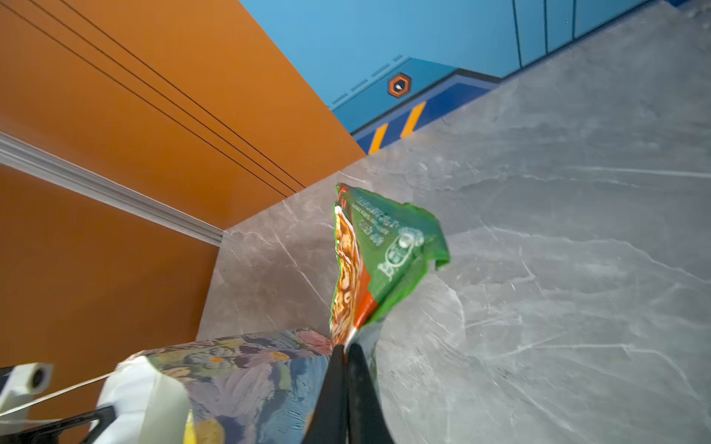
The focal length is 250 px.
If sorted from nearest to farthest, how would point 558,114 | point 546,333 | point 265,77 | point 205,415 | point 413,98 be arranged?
point 205,415
point 546,333
point 558,114
point 265,77
point 413,98

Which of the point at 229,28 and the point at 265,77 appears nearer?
the point at 229,28

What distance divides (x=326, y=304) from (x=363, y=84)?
400 mm

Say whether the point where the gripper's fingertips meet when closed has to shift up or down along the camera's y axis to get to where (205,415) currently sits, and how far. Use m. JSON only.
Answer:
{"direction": "down", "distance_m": 0.104}

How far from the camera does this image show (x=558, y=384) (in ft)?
0.876

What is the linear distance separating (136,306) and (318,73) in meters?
0.717

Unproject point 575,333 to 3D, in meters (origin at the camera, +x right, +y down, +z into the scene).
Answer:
(0.252, 0.122, 0.275)

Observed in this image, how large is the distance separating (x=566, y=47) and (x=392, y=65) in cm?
28.4

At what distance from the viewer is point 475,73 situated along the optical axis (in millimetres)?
444

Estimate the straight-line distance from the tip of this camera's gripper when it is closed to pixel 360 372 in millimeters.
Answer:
19

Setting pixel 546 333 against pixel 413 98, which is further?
pixel 413 98

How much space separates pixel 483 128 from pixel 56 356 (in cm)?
96.4

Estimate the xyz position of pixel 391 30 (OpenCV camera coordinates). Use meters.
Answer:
(0.071, -0.272, 0.392)

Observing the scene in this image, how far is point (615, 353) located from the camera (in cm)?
25.2

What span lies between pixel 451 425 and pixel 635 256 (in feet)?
0.897

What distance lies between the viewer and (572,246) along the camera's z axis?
1.006ft

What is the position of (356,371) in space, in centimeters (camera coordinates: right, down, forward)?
(0.3, 4.5, 7.7)

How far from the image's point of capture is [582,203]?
31.8 cm

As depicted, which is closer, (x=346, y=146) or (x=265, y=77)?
(x=265, y=77)

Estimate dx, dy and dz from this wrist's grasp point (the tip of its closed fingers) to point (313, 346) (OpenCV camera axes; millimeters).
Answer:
(-51, 141, 295)

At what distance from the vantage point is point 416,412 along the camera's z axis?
331 millimetres

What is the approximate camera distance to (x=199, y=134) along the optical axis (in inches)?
21.52

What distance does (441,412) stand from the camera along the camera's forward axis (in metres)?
0.315

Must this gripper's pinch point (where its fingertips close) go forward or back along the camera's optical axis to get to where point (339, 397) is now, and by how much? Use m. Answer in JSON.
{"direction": "back", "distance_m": 0.027}

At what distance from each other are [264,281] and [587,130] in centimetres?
67.8

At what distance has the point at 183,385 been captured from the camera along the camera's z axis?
0.214 m

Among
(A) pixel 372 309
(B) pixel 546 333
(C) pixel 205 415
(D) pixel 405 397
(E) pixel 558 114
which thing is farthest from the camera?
(E) pixel 558 114
